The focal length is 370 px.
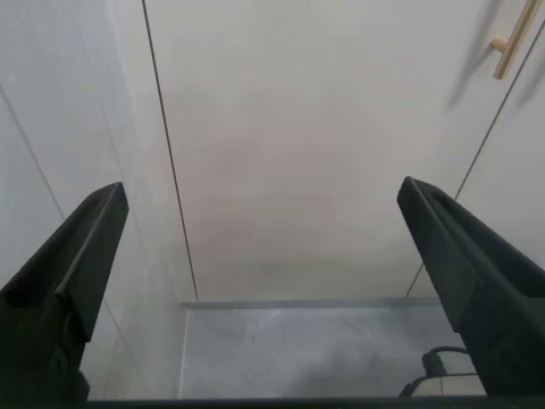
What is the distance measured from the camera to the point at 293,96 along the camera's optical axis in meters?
0.425

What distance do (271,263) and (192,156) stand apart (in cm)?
25.3

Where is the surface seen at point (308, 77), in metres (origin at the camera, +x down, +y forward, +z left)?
(-0.139, 0.413, -0.038)

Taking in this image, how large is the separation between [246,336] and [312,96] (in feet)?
1.650

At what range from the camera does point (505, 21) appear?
15.80 inches

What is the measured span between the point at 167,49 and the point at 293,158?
7.93 inches

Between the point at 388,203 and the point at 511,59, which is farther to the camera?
the point at 388,203

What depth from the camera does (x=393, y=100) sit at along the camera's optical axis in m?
0.443

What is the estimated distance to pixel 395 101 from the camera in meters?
0.444

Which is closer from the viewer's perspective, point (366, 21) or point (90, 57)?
point (90, 57)

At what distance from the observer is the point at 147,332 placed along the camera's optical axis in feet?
1.518

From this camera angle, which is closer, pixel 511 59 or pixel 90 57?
pixel 90 57

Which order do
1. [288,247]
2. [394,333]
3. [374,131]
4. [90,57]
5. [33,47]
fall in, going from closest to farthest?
[33,47]
[90,57]
[374,131]
[288,247]
[394,333]

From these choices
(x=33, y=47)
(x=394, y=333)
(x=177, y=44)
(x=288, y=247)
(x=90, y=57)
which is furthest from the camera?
(x=394, y=333)

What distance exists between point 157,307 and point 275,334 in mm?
300

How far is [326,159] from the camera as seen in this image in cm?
49.2

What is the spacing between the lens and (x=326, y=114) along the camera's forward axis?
44.6 centimetres

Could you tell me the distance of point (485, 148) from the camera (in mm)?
512

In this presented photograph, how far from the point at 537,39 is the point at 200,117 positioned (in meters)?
0.374

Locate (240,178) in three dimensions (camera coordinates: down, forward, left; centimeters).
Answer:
(-3.4, 50.0, 4.5)

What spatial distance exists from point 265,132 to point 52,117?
10.34 inches

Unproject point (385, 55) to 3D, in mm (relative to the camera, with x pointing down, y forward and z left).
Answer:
(-159, 406, -119)

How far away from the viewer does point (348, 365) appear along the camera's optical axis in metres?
0.706
